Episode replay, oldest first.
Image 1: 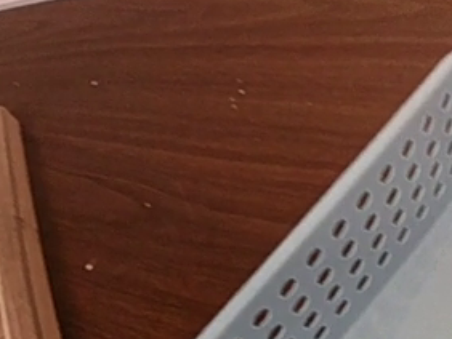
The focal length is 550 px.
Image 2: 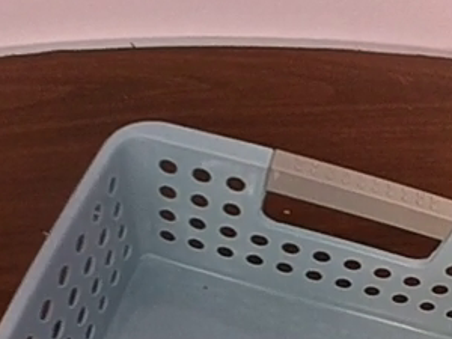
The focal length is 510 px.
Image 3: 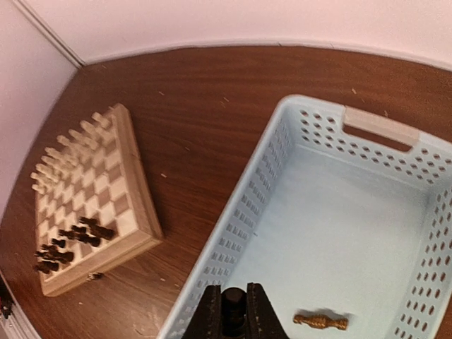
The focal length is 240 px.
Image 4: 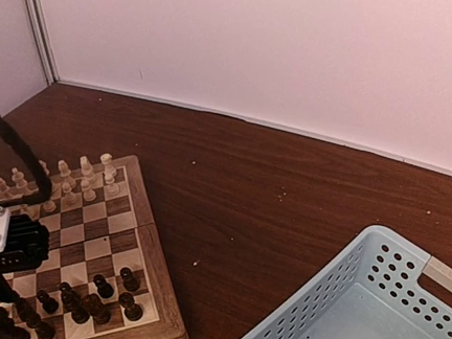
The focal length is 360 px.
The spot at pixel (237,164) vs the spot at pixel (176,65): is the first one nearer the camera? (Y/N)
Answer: Y.
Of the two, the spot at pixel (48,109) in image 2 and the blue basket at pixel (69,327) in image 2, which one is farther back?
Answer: The spot at pixel (48,109) in image 2.
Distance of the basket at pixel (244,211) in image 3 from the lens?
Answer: About 227 millimetres.
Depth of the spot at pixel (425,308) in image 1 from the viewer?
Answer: About 235 millimetres.
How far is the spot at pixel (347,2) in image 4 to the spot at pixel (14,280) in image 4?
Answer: About 554 millimetres.
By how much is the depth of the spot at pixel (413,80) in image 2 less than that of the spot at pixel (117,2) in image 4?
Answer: 226 millimetres.
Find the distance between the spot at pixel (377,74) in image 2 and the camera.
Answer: About 396 millimetres.
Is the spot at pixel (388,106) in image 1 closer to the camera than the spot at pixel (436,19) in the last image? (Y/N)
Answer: Y.
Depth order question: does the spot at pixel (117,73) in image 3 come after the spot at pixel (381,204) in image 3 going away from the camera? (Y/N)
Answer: Y.
